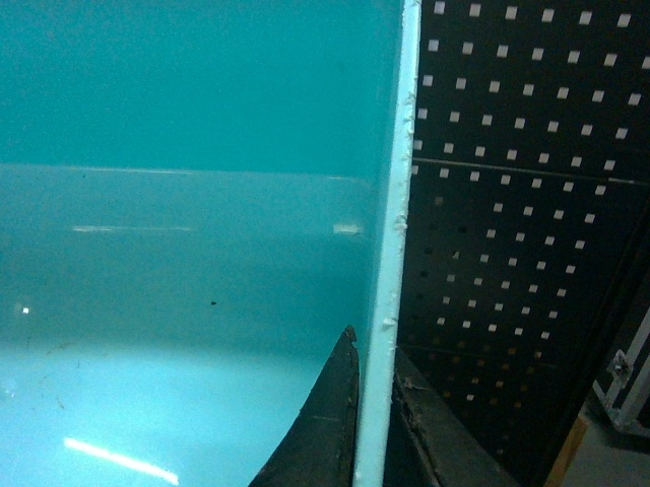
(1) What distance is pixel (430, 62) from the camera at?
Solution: Around 47.9 cm.
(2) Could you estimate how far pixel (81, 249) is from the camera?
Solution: Looks like 18.9 cm.
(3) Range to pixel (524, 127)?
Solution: Somewhere near 49.6 cm.
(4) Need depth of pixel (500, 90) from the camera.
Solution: Maybe 48.2 cm.
